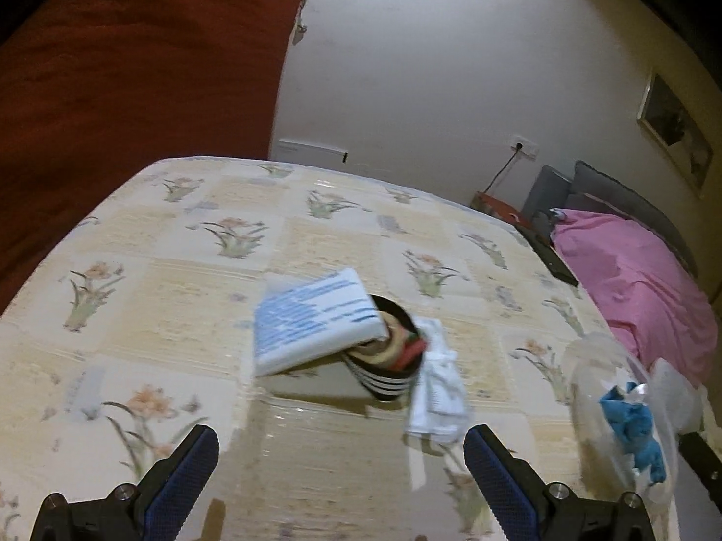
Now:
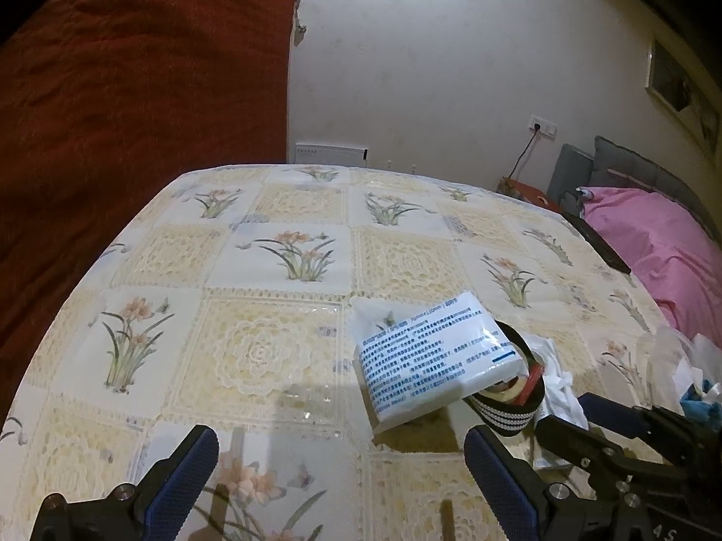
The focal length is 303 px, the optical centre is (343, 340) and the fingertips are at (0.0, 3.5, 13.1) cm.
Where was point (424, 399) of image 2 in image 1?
[291, 348]
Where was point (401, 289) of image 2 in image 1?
[311, 270]
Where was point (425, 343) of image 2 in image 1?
[303, 305]
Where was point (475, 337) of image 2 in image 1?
[343, 302]
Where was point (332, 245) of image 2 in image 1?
[265, 231]
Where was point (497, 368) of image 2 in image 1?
[355, 327]
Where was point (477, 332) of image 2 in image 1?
[346, 298]
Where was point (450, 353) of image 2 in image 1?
[320, 313]
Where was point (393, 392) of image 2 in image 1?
[269, 342]
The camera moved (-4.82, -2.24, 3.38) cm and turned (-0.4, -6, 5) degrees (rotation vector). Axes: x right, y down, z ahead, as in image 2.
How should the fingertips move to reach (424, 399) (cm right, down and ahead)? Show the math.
Same point in image 1: (291, 348)
Lens distortion: small
Without the rotation = (291, 348) rotated by (0.4, 6, -5) degrees = (324, 349)
Disparity in x = 324 - 424 = -100 px
Pixels from centre = 324 - 343 = -19 px
Depth = (focal length * move right - pixels from centre * move ahead) / disparity = (303 * (-4.82) - (-19) * 3.38) / (-100) = (-1460.46 - (-64.22)) / (-100) = -1396.24 / (-100) = 14.0 cm
Right of the camera ~ 3.9 cm
Down from the camera ~ 2.8 cm
Offset = (right, down, depth) - fingertips = (3.9, 2.8, 14.0) - (0.0, 3.5, 13.1) = (3.9, -0.7, 0.9) cm
Between the fingers? maybe
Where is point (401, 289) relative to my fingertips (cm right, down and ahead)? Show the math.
Same point in image 1: (311, 270)
Lens distortion: small
Without the rotation = (311, 270) rotated by (0.4, 6, -5) degrees = (337, 270)
Disparity in x = 337 - 401 = -64 px
Pixels from centre = 337 - 343 = -6 px
Depth = (focal length * move right - pixels from centre * move ahead) / disparity = (303 * (-4.82) - (-6) * 3.38) / (-64) = (-1460.46 - (-20.28)) / (-64) = -1440.18 / (-64) = 22.5 cm
Right of the camera = (x - centre x) * depth / focal length = (401 - 343) * 22.5 / 303 = 4.3 cm
Down from the camera = (y - centre y) * depth / focal length = (289 - 340) * 22.5 / 303 = -3.8 cm
Offset = (right, down, depth) - fingertips = (4.3, -3.8, 22.5) - (0.0, 3.5, 13.1) = (4.3, -7.3, 9.4) cm
Between the fingers? no
